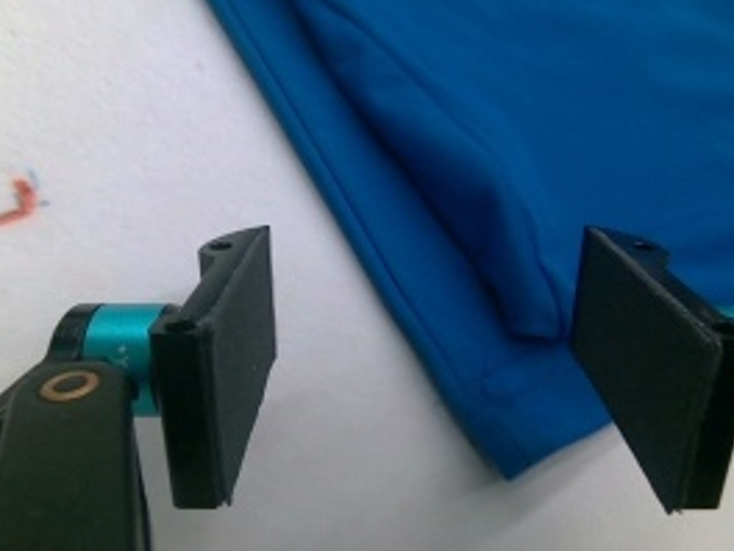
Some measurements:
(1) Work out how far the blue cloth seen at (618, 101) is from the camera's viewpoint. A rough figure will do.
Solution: Roughly 0.18 m.
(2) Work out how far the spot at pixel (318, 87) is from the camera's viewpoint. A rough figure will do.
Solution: Roughly 0.15 m.
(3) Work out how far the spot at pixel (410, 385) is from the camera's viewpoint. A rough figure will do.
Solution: Roughly 0.12 m.
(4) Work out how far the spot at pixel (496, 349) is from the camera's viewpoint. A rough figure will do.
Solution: Roughly 0.12 m.
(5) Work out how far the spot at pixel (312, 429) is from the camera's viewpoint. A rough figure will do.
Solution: Roughly 0.11 m.
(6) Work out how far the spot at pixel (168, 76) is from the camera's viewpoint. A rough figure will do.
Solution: Roughly 0.15 m.
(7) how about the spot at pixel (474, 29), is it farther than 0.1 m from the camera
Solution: Yes
